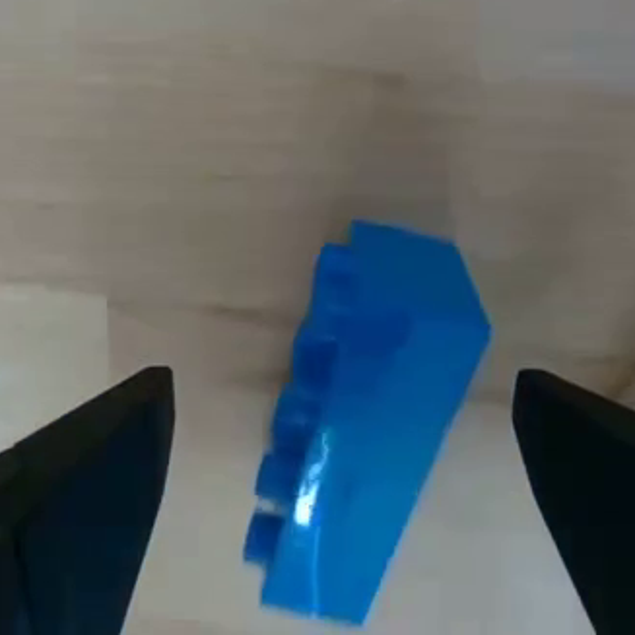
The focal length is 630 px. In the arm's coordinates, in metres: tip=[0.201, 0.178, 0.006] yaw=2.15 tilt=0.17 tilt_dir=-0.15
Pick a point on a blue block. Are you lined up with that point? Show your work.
Blue block: at (371, 424)
Spot straight below the gripper: (350, 386)
Gap right in the image ≈ 0.003 m
Gap up in the image ≈ 0.009 m, after correcting for the viewing angle (in raw pixels, the point is below the landing spot)
Image right, in the arm's axes = (cos(yaw), sin(yaw)) = (cos(2.15), sin(2.15)) = (-0.547, 0.837)
Image up, in the arm's axes = (-sin(yaw), cos(yaw)) = (-0.837, -0.547)
Move = gap right × image right + gap up × image up = 0.003 × (-0.547, 0.837) + 0.009 × (-0.837, -0.547) = (-0.009, -0.002) m
New position = tip + move = (0.201, 0.178) + (-0.009, -0.002) = (0.192, 0.176) m
Length of the move = √((-0.009)² + (-0.002)²) = 0.009 m
Lined up (within 0.02 m)? 0.009 < 0.02, so yes
